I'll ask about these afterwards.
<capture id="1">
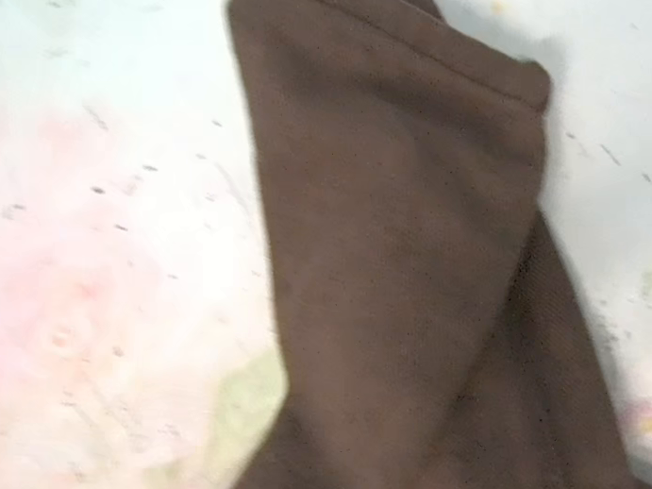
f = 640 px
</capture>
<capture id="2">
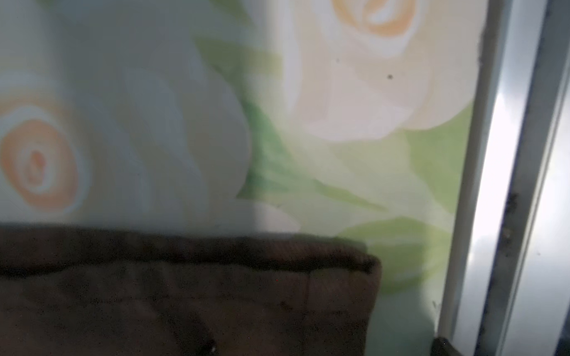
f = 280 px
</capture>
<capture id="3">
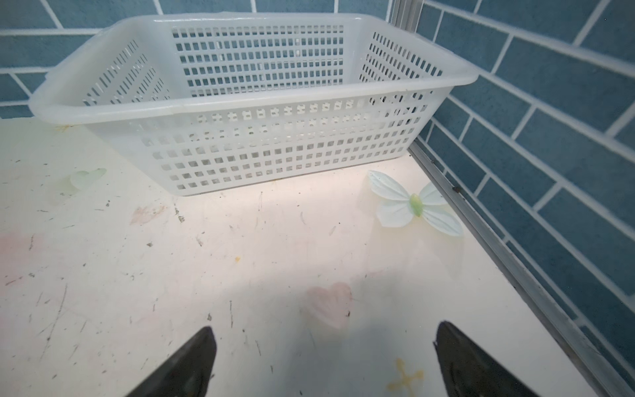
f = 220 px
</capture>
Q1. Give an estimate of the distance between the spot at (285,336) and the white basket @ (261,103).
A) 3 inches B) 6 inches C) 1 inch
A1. B

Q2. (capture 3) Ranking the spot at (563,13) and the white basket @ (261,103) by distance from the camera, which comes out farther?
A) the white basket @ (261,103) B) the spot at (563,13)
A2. B

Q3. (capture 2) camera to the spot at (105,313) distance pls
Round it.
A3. 4 inches

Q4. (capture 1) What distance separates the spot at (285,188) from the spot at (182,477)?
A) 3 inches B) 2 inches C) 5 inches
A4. C

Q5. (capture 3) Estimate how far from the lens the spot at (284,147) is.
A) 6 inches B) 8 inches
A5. B

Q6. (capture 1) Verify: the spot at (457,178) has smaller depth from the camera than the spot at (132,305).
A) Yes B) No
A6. A

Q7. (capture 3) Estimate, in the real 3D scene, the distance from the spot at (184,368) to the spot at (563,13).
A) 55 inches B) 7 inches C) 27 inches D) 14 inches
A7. D

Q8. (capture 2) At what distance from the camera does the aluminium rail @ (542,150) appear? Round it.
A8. 3 inches

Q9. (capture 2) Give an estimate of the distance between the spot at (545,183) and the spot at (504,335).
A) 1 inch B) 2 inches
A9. B

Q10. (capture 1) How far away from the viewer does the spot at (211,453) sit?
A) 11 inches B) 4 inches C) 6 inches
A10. A

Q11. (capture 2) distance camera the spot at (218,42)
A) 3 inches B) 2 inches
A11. A

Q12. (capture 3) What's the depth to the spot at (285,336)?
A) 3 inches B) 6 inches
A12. B

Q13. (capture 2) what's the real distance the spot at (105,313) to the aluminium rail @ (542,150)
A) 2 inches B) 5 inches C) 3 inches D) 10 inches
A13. B

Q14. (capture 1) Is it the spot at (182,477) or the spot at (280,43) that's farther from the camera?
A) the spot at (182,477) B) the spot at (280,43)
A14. A

